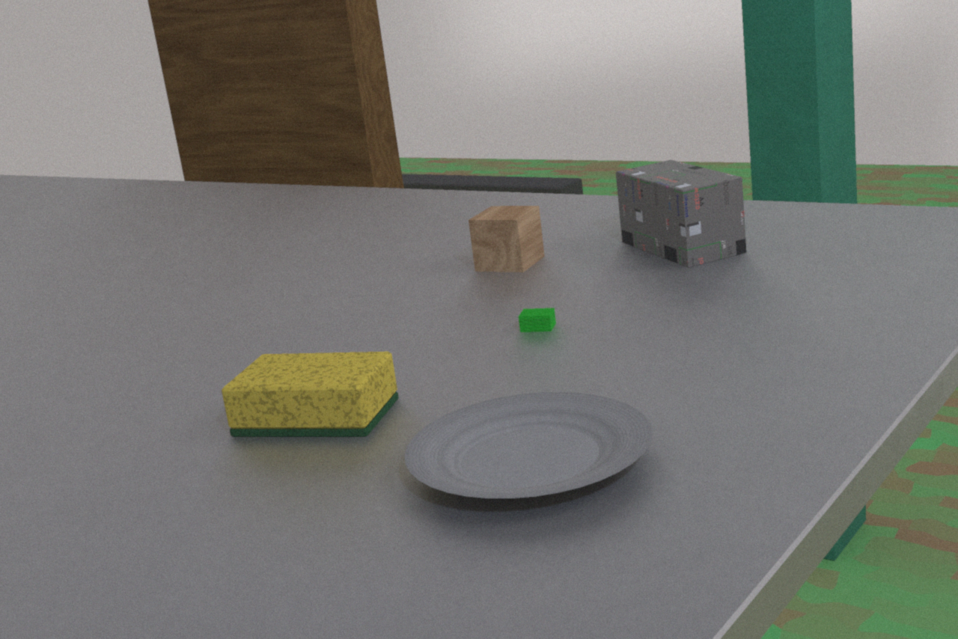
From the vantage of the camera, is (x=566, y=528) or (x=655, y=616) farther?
(x=566, y=528)

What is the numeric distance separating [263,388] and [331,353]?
0.227 feet

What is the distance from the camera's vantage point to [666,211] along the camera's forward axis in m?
1.136

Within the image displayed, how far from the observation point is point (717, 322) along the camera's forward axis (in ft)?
3.201

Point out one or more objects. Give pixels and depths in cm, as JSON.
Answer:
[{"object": "block", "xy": [537, 319], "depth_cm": 100.6}, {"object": "box", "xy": [682, 212], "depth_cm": 111.0}]

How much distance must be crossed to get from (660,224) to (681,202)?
4.9cm

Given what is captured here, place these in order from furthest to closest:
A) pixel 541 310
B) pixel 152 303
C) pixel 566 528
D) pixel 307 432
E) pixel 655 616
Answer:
pixel 152 303
pixel 541 310
pixel 307 432
pixel 566 528
pixel 655 616

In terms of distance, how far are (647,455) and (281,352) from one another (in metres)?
0.392

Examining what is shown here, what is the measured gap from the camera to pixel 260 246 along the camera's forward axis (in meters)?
1.409

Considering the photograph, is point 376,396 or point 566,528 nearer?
point 566,528

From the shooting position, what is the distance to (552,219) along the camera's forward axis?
53.45 inches

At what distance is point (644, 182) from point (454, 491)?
1.738 feet

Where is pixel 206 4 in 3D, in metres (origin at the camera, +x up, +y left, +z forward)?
(0.575, 0.496, 2.236)

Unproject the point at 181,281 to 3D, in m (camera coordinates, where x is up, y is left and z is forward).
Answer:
(0.040, 0.316, 1.304)

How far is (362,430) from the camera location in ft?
2.772

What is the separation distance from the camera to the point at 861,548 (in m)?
2.414

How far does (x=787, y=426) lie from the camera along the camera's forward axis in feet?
2.551

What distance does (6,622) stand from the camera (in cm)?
66.7
